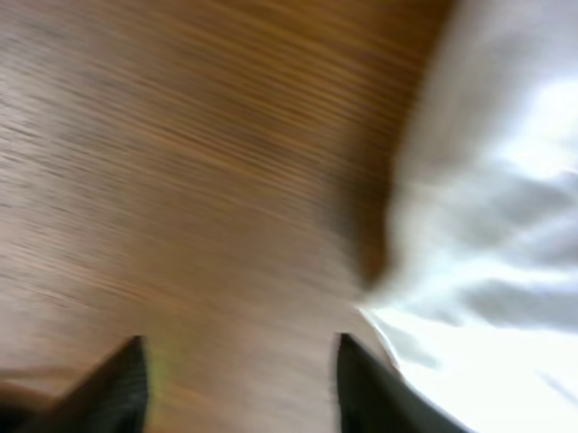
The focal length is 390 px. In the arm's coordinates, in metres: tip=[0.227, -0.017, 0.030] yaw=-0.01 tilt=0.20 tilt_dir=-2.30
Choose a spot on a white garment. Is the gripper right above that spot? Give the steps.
White garment: pixel (496, 308)
Where the gripper would land: (254, 247)
Offset right in the image ≈ 0.081 m
Offset up in the image ≈ -0.016 m
Image right, in the arm's axes = (cos(yaw), sin(yaw)) = (cos(-0.01), sin(-0.01)) = (1.000, -0.010)
Image up, in the arm's axes = (-sin(yaw), cos(yaw)) = (0.010, 1.000)
Move = offset right × image right + offset up × image up = 0.081 × (1.000, -0.010) + (-0.016) × (0.010, 1.000) = (0.081, -0.017) m
New position = tip + move = (0.227, -0.017) + (0.081, -0.017) = (0.308, -0.034) m
Length of the move = √(0.081² + (-0.017)²) = 0.083 m
Lined up (within 0.02 m)? 0.083 ≥ 0.02, so no
